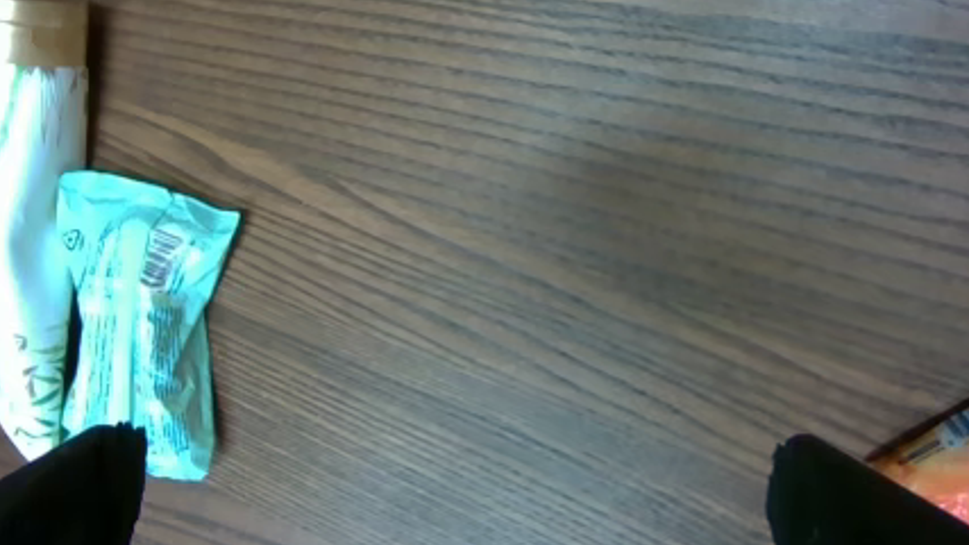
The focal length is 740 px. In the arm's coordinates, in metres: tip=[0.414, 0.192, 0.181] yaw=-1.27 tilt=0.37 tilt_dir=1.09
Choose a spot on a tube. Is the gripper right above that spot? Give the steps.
Tube: at (21, 80)
Where the gripper would land: (594, 213)
Error right in the image ≈ -0.220 m
Error up in the image ≈ 0.046 m
Image right, in the arm's axes = (cos(yaw), sin(yaw)) = (cos(-1.27), sin(-1.27)) = (0.296, -0.955)
Image up, in the arm's axes = (-sin(yaw), cos(yaw)) = (0.955, 0.296)
Move = error right × image right + error up × image up = -0.220 × (0.296, -0.955) + 0.046 × (0.955, 0.296) = (-0.021, 0.224) m
Target = tip + move = (0.414, 0.192) + (-0.021, 0.224) = (0.393, 0.416) m
Length of the move = √((-0.021)² + 0.224²) = 0.225 m
Lined up (within 0.02 m)? 0.225 ≥ 0.02, so no
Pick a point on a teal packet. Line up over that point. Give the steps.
Teal packet: at (148, 237)
Where the gripper would land: (594, 213)
Error right in the image ≈ -0.178 m
Error up in the image ≈ -0.017 m
Image right, in the arm's axes = (cos(yaw), sin(yaw)) = (cos(-1.27), sin(-1.27)) = (0.296, -0.955)
Image up, in the arm's axes = (-sin(yaw), cos(yaw)) = (0.955, 0.296)
Move = error right × image right + error up × image up = -0.178 × (0.296, -0.955) + (-0.017) × (0.955, 0.296) = (-0.069, 0.165) m
Target = tip + move = (0.414, 0.192) + (-0.069, 0.165) = (0.345, 0.357) m
Length of the move = √((-0.069)² + 0.165²) = 0.179 m
Lined up before moving (within 0.02 m)? 0.179 ≥ 0.02, so no
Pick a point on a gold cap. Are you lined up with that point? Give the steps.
Gold cap: at (12, 30)
Where the gripper would land: (594, 213)
Error right in the image ≈ -0.222 m
Error up in the image ≈ 0.066 m
Image right, in the arm's axes = (cos(yaw), sin(yaw)) = (cos(-1.27), sin(-1.27)) = (0.296, -0.955)
Image up, in the arm's axes = (-sin(yaw), cos(yaw)) = (0.955, 0.296)
Move = error right × image right + error up × image up = -0.222 × (0.296, -0.955) + 0.066 × (0.955, 0.296) = (-0.003, 0.232) m
Target = tip + move = (0.414, 0.192) + (-0.003, 0.232) = (0.411, 0.424) m
Length of the move = √((-0.003)² + 0.232²) = 0.232 m
Lined up (within 0.02 m)? 0.232 ≥ 0.02, so no
